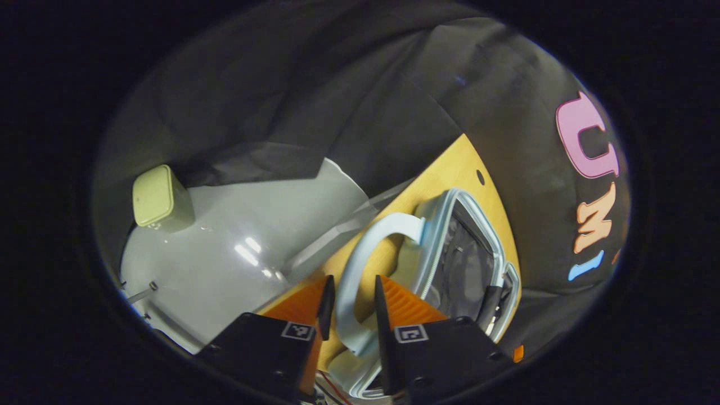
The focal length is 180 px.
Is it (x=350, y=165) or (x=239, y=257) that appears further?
(x=350, y=165)

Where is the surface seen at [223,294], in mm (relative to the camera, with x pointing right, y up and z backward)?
(-636, -477, -560)

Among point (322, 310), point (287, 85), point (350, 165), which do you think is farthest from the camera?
point (350, 165)

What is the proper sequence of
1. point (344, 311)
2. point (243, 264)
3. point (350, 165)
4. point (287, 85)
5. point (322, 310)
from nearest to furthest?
point (322, 310) → point (344, 311) → point (287, 85) → point (243, 264) → point (350, 165)

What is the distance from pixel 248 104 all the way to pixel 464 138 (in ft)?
2.370

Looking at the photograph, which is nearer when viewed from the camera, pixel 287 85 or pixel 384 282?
pixel 384 282

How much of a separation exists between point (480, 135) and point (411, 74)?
0.345 m

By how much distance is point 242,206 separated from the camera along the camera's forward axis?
737 mm

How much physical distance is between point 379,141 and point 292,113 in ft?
1.344

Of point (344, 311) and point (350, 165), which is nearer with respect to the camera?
point (344, 311)

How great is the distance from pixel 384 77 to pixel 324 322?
0.710 metres

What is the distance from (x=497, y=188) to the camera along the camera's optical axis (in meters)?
0.566

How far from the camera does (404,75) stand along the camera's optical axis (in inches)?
18.03

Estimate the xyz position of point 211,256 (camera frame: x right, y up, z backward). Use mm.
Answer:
(-685, -272, -589)

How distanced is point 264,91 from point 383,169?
67.0 centimetres

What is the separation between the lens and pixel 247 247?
0.705 m

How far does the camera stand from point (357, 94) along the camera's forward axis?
53.1 cm

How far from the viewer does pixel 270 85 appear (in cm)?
34.1

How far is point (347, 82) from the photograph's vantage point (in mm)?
462

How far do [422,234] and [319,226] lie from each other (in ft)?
2.618

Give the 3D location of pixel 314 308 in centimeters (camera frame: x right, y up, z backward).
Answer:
(-2.5, -6.6, -8.4)

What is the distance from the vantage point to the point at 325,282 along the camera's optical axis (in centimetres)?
11.9

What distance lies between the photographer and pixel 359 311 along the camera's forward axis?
0.468 feet
